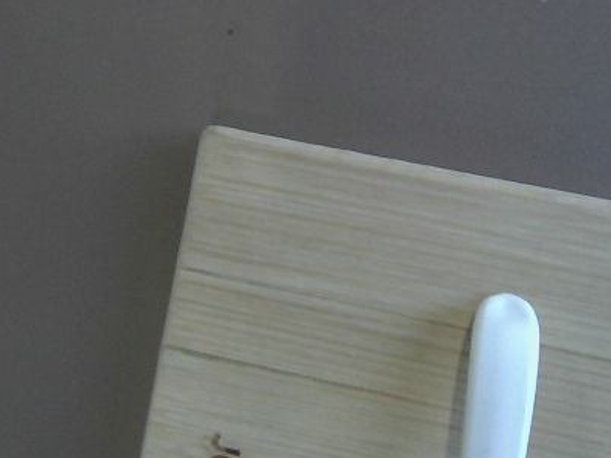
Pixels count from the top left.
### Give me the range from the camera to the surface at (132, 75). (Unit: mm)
around 221 mm

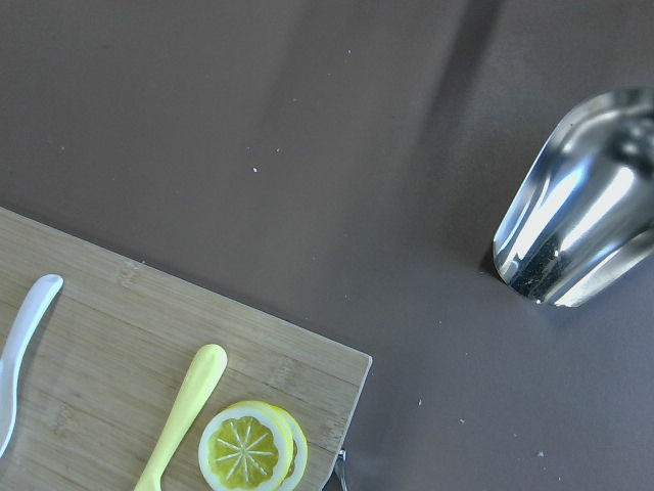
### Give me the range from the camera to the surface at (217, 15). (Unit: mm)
around 392 mm

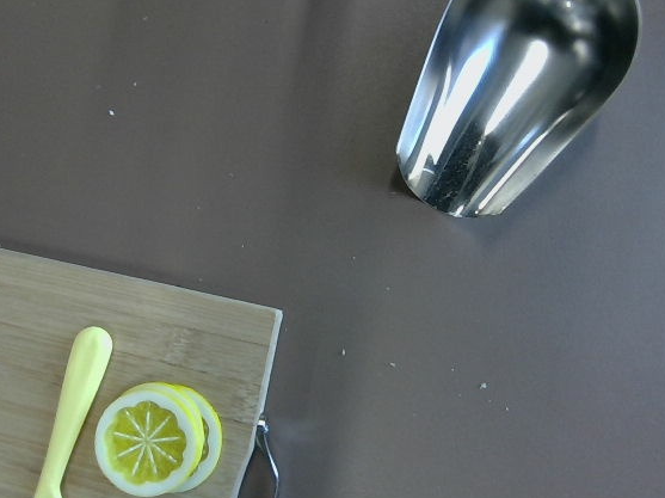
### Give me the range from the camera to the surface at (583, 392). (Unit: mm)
around 306 mm

